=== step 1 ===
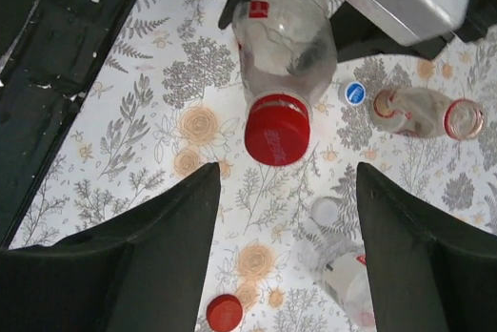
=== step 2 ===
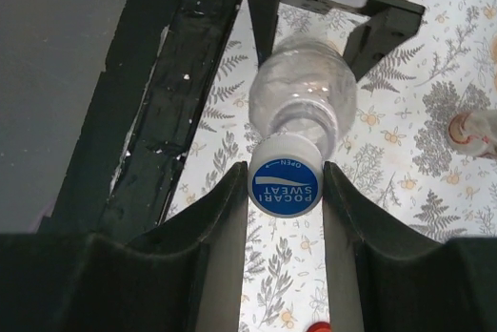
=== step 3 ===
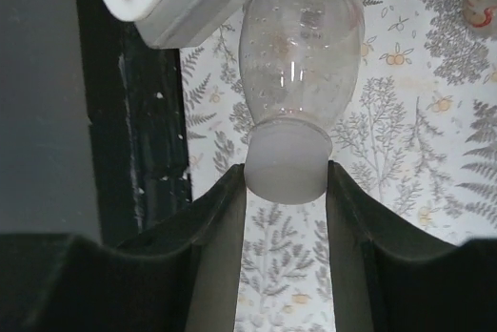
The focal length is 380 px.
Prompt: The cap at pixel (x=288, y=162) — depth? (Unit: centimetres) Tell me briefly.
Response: The range from the camera to the cap at pixel (x=288, y=162) is 13.5 cm.

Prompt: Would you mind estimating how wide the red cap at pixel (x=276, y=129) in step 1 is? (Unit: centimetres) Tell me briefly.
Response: Edge to edge, the red cap at pixel (x=276, y=129) in step 1 spans 2.9 cm.

